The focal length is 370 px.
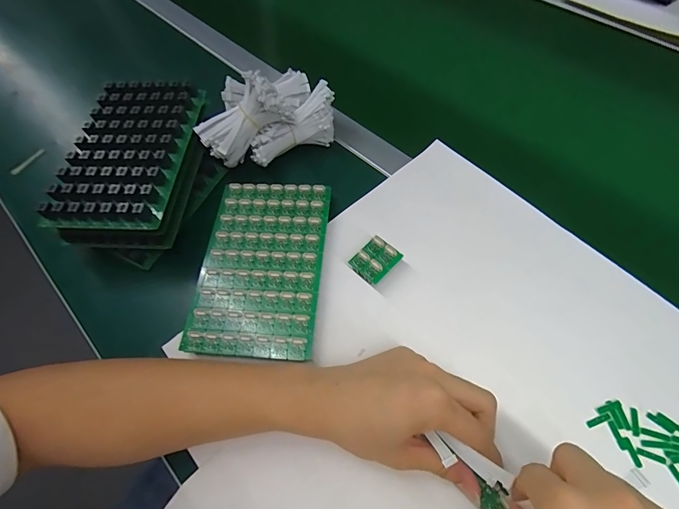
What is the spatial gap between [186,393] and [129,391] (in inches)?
1.72

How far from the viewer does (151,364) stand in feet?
0.99

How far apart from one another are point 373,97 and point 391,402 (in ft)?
4.00

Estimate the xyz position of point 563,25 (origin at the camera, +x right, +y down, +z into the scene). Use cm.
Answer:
(37.8, -38.6, 61.5)

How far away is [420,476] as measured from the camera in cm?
27.8

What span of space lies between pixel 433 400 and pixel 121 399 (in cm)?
22.6

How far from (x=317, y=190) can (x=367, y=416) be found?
9.47 inches

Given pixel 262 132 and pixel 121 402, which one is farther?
pixel 262 132

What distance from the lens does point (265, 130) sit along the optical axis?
1.356 ft

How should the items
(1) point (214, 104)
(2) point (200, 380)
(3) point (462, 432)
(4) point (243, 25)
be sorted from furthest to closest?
(4) point (243, 25) > (1) point (214, 104) > (2) point (200, 380) > (3) point (462, 432)

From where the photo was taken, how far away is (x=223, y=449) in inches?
11.96

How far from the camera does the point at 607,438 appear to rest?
11.23 inches

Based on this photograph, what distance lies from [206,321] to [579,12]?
71.5cm

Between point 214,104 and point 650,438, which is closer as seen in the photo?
point 650,438

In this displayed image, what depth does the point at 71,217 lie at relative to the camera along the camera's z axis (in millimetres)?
342

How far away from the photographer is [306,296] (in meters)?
0.34

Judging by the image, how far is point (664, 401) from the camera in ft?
0.98

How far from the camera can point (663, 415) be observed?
289 mm

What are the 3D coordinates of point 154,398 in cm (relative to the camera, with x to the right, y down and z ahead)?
(-13.8, 10.8, 27.2)

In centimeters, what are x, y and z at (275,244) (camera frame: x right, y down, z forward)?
(-6.6, -1.1, 37.7)

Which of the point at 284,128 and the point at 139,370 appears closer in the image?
the point at 139,370

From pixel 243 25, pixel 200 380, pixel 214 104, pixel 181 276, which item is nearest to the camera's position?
pixel 200 380

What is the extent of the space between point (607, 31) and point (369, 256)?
567 mm
